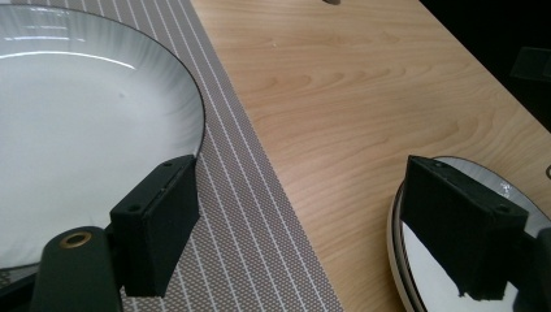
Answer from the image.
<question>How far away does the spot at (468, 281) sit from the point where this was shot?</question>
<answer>Maybe 68 millimeters.</answer>
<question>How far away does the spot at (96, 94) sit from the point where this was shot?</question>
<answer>Maybe 205 millimeters.</answer>
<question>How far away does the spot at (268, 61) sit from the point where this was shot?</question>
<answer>Maybe 295 millimeters.</answer>
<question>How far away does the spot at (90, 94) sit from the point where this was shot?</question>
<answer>Maybe 204 millimeters.</answer>
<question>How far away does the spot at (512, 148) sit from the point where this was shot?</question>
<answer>Maybe 372 millimeters.</answer>
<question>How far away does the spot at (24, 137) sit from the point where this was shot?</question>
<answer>Maybe 175 millimeters.</answer>
